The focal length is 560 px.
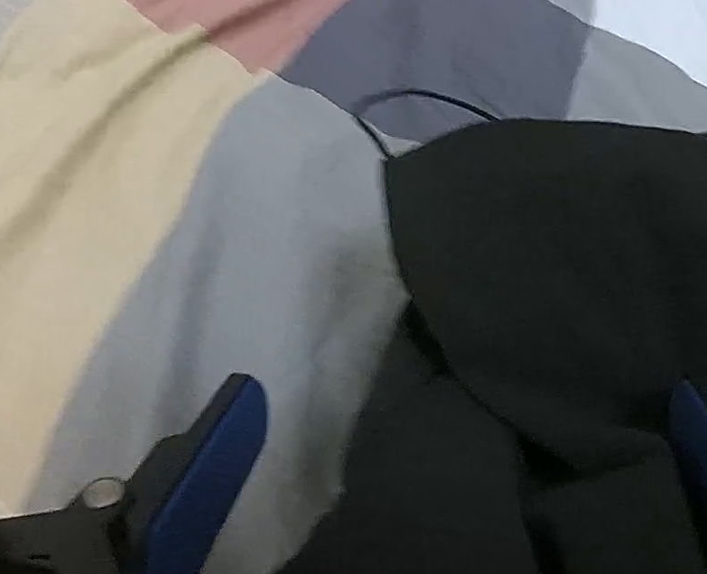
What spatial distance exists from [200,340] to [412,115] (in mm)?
159

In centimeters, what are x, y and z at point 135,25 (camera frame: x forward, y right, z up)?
(27.9, -13.3, 14.3)

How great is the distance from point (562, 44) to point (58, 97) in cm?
30.9

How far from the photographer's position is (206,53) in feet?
0.941

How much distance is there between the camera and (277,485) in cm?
18.2

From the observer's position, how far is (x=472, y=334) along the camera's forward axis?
140 mm

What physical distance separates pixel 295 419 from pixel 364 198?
104mm

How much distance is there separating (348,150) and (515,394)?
161mm

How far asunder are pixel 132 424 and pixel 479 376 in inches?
4.99

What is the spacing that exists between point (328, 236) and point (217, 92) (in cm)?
10.8

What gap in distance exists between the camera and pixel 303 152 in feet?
0.844

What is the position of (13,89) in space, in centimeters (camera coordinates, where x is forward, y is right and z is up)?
(25.0, -19.4, 9.8)

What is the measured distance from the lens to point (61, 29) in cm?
26.1

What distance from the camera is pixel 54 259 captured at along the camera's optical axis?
0.220m

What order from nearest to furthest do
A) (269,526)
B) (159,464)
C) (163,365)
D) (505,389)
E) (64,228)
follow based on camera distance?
(159,464) < (505,389) < (269,526) < (163,365) < (64,228)

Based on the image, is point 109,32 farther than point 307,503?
Yes

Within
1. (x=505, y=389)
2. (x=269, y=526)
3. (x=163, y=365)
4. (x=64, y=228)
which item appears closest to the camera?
(x=505, y=389)

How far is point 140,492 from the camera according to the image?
0.079 m

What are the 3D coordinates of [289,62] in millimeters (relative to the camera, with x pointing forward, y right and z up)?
(292, -39, 123)

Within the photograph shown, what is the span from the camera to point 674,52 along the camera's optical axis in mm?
331

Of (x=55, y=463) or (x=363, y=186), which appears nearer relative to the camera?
(x=55, y=463)

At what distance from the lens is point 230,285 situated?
21.3 centimetres

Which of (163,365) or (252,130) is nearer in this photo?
(163,365)
